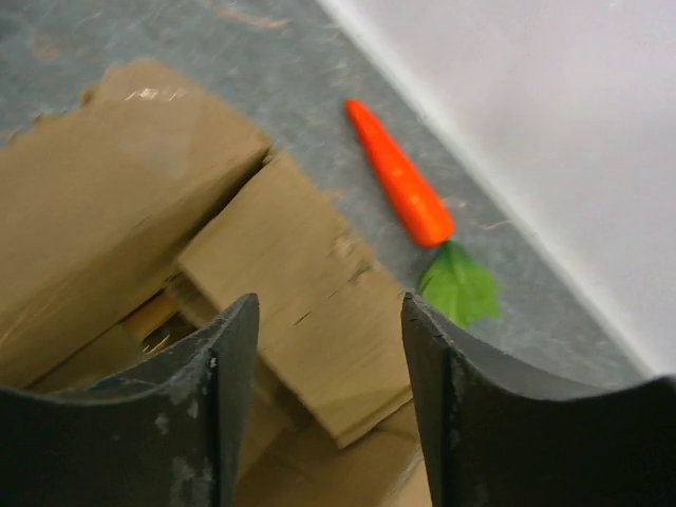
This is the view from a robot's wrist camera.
Q1. How far off is point column 521, row 337 from whoever took this picture?
(A) 0.969 m (B) 0.228 m (C) 0.470 m (D) 0.111 m
A1. (C)

Q2. Tell me how far into the scene point column 200, row 447 sits, measured from the camera.
(A) 0.172 m (B) 0.037 m (C) 0.017 m (D) 0.079 m
A2. (D)

Q3. What distance separates point column 548, row 227 from the camera?
(A) 1.092 m (B) 0.520 m
A3. (B)

Q4. Along the viewing direction, how far away is point column 512, row 77?
(A) 0.241 m (B) 0.139 m (C) 0.419 m (D) 0.729 m
A4. (C)

Q5. How far from the camera would you say point column 542, row 74 is?
(A) 0.257 m (B) 0.402 m (C) 0.164 m (D) 0.105 m
A5. (B)

Q6. What's the depth to point column 250, row 174?
(A) 0.200 m (B) 0.318 m (C) 0.507 m
A6. (A)

